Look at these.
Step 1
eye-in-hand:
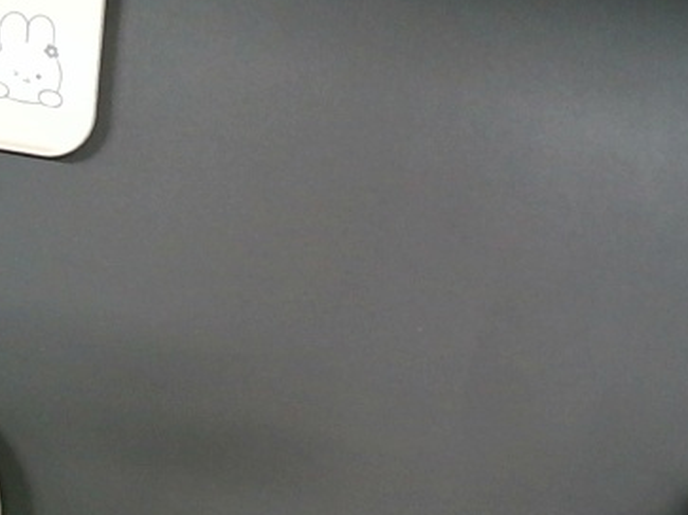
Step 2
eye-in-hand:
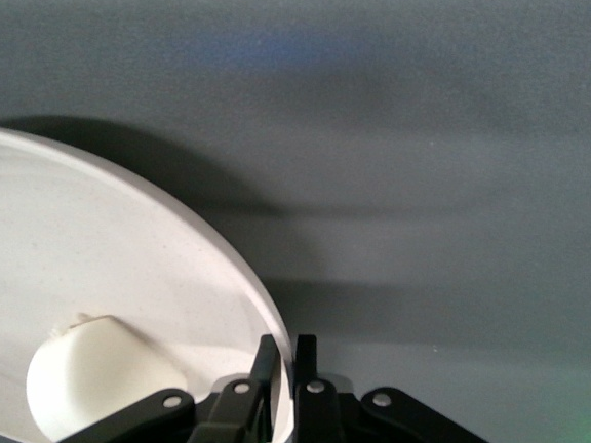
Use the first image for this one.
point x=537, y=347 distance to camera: 54.1 cm.
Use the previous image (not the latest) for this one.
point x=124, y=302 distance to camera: 56.6 cm.
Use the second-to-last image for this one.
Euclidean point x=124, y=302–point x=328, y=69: 23.2 cm.
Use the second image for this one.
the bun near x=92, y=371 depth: 16.6 cm.
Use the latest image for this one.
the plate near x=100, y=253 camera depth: 15.1 cm.
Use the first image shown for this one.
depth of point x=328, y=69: 53.5 cm.
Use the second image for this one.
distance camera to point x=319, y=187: 13.4 cm.
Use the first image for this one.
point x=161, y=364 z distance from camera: 56.8 cm.
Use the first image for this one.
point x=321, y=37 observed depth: 53.4 cm.
